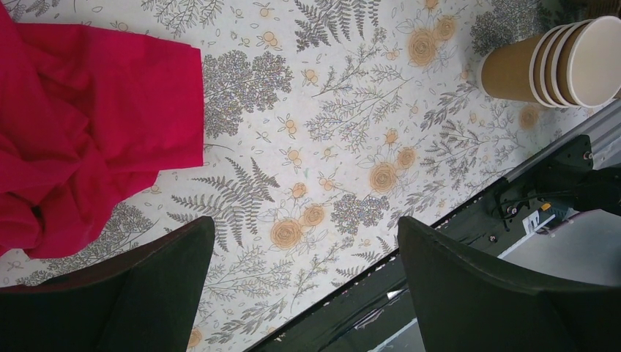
Input: How far off is the cup @ (589, 55) from the hand's fingertips (centimetres)? Digits only.
Output: 35.7
Input: What's the remaining forward stroke to the red cloth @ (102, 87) (centimetres)? Digits only.
Output: 16.2
Input: Left of the end effector or right of it, where's the red cloth?
Output: left
